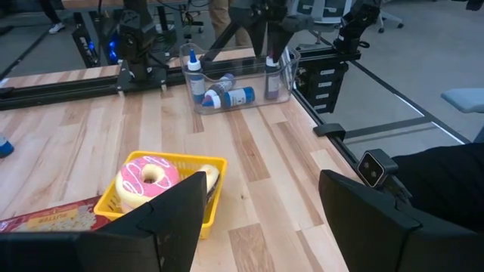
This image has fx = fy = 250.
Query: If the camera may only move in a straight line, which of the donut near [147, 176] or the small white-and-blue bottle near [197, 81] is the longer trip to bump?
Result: The small white-and-blue bottle.
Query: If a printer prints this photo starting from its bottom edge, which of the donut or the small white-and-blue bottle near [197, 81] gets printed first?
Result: The donut.
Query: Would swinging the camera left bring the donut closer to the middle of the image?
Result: Yes.
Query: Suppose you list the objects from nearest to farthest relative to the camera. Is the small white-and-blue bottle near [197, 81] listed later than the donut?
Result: Yes.
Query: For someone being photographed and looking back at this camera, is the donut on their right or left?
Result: Right.
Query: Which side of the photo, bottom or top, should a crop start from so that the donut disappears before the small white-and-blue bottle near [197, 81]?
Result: Bottom.
